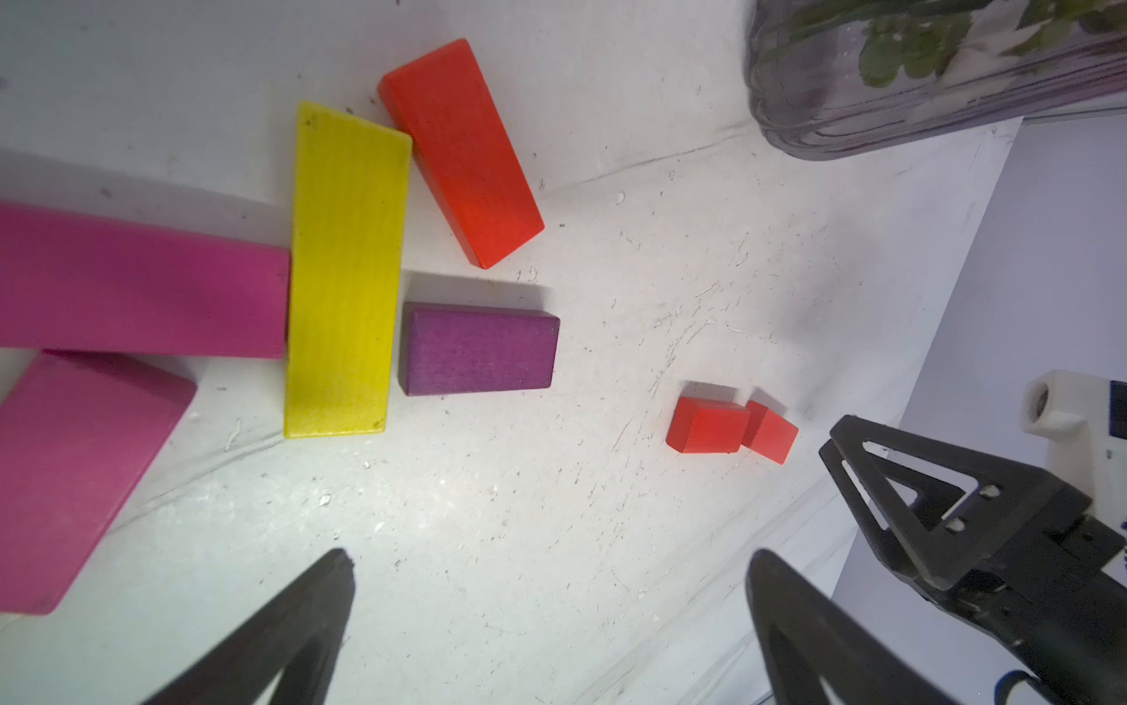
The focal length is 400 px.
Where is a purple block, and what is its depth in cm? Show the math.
Pixel: (475, 348)
Endpoints: (406, 348), (554, 358)
Span in pixels = sqrt((554 - 406)**2 + (358 - 348)**2) = 148 px
Physical span ~ 5.7 cm
Depth = focal length * physical span / span in pixels = 400 * 5.7 / 148 = 15.4 cm
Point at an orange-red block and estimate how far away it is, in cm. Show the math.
Pixel: (436, 96)
Endpoints: (424, 177), (507, 136)
Span in pixels = sqrt((507 - 424)**2 + (177 - 136)**2) = 93 px
Physical span ~ 3.0 cm
Depth = focal length * physical span / span in pixels = 400 * 3.0 / 93 = 12.9 cm
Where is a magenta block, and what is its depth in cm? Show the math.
Pixel: (103, 285)
Endpoints: (137, 353), (145, 225)
Span in pixels = sqrt((145 - 137)**2 + (353 - 225)**2) = 128 px
Physical span ~ 2.9 cm
Depth = focal length * physical span / span in pixels = 400 * 2.9 / 128 = 9.1 cm
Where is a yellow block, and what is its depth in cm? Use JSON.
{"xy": [354, 157], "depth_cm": 11.0}
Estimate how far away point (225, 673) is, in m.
0.061
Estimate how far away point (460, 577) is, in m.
0.185
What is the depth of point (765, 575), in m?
0.088
